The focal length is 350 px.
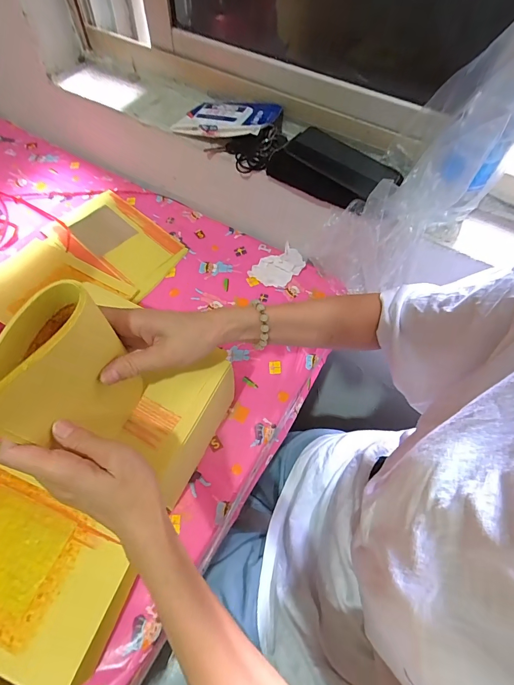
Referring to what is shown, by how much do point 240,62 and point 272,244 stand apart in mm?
290

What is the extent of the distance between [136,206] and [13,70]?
0.363m

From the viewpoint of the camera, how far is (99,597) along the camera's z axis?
1.114ft

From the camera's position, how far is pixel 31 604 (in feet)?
1.088

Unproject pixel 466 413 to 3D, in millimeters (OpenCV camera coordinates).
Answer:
(153, 52, 254)

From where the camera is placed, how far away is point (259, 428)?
48.3 centimetres

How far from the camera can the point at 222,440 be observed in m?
0.474

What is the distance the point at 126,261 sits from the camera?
623 millimetres

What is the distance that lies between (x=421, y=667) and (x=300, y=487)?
38.2 cm

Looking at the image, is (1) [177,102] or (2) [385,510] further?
(1) [177,102]

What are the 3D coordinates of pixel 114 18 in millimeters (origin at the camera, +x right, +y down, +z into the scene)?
(-298, -678, 729)

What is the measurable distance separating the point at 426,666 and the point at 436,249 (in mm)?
465

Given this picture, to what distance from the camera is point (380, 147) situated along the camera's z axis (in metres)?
0.534

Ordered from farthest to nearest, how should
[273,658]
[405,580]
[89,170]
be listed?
[89,170]
[273,658]
[405,580]

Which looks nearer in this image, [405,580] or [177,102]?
[405,580]

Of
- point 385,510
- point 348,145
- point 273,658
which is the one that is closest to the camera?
point 385,510

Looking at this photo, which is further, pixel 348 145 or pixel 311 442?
pixel 311 442

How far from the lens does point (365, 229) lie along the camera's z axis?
497mm

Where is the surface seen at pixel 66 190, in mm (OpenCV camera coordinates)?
(-393, -311, 716)

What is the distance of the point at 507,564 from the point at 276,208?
21.85 inches

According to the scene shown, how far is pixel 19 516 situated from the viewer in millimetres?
371

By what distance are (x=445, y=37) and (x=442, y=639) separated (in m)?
0.667

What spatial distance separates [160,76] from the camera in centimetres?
66.4
